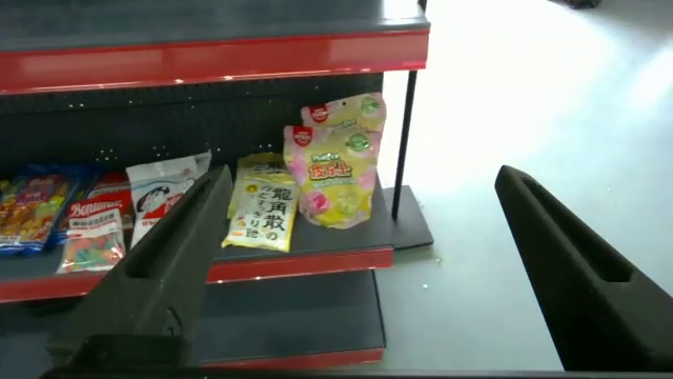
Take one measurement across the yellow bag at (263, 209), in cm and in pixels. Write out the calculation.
True span ≈ 11.8 cm
Edges: (238, 206), (295, 214)
Apparent span = √((295 − 238)² + (214 − 206)²) = 58 px
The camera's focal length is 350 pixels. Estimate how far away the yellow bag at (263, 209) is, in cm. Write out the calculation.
Distance from the camera = focal length × true span ÷ apparent span = 350 × 11.8 ÷ 58 = 71.2 cm
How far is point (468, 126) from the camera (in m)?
1.62
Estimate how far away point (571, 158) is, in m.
1.49
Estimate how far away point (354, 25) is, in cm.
36.0
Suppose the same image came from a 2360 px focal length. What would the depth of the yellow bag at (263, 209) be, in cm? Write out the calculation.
Distance from the camera = focal length × true span ÷ apparent span = 2360 × 11.8 ÷ 58 = 480.1 cm
